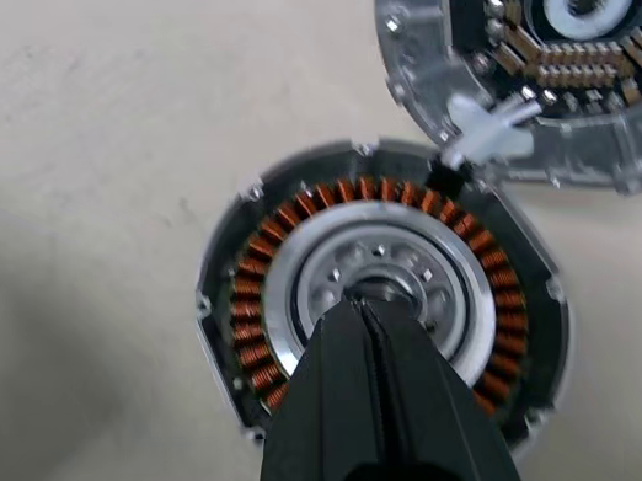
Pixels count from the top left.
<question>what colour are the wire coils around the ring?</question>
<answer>They're copper-orange.</answer>
<question>Pixel (293, 69) farther than the spot seen at (555, 53) by (mm)?</question>
<answer>It's 70 mm farther away.</answer>
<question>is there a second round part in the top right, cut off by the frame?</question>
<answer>Yes, partly in view.</answer>
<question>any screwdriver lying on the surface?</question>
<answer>No, there's no screwdriver in view.</answer>
